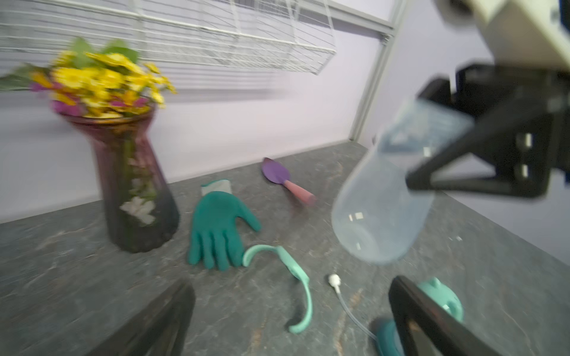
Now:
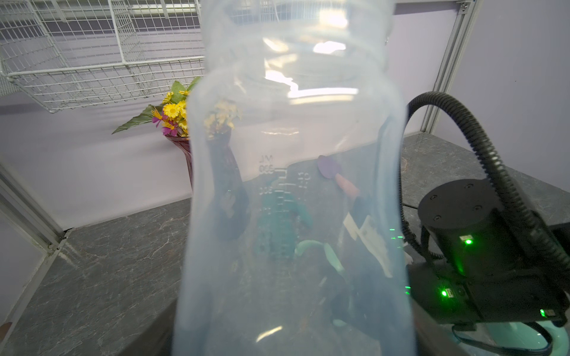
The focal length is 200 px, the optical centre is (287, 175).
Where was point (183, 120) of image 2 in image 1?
[90, 95]
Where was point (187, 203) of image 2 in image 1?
[89, 209]
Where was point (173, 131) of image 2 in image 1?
[73, 108]
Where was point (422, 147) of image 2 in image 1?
[351, 153]
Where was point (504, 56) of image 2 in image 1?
[410, 85]
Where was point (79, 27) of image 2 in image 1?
out of view
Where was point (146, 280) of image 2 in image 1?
[9, 331]
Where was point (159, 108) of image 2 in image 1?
[47, 71]
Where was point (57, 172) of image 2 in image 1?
out of view
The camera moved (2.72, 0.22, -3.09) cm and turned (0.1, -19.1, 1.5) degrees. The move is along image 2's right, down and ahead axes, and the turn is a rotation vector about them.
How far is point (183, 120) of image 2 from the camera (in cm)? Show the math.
Same point in image 1: (90, 95)
Lens distortion: small
With the camera's turn undone = (90, 95) rotated by (-0.1, 19.1, -1.5) degrees = (190, 116)
Parallax in x = 190 - 183 = 7 px, too small to triangulate
Depth by eye ≈ 30.4 cm
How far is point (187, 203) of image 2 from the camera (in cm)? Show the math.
Same point in image 1: (89, 209)
Lens distortion: small
With the camera's turn undone = (89, 209) rotated by (-0.1, 19.1, -1.5) degrees = (192, 205)
Parallax in x = 192 - 187 = 5 px, too small to triangulate
Depth by eye ≈ 50.6 cm
